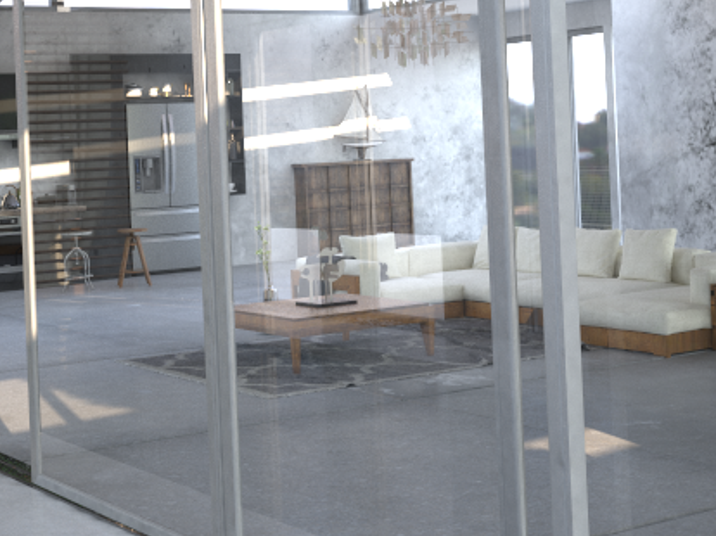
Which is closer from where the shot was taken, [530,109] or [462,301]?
[530,109]

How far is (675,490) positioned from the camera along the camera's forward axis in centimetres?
347

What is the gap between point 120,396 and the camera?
5.94 m

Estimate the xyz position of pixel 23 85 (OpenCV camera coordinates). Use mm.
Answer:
(-1428, -783, 6607)

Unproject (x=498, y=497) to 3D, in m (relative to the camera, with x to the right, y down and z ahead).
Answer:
(0.36, 0.57, 3.91)

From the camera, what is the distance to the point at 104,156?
19.4ft

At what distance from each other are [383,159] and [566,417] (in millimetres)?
981

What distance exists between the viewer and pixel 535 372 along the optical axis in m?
3.73

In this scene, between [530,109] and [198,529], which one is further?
[198,529]

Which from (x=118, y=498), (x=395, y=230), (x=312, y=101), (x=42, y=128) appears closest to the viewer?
(x=395, y=230)

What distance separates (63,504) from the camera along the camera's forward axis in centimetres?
643

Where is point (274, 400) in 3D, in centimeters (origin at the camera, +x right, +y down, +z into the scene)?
(-26, 41, 489)

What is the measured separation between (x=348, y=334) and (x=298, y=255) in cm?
35

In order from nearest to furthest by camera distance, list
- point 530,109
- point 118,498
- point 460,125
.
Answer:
point 530,109, point 460,125, point 118,498

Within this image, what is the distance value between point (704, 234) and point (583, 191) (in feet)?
1.35

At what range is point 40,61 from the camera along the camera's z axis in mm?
6422

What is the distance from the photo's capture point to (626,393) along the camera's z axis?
358 centimetres

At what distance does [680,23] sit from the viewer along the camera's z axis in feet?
10.9

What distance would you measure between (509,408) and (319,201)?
1025 millimetres

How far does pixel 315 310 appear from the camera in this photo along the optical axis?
4.62 metres

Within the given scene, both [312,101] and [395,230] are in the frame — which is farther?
[312,101]

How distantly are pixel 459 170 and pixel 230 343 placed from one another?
1.45m

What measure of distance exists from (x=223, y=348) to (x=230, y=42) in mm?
1010
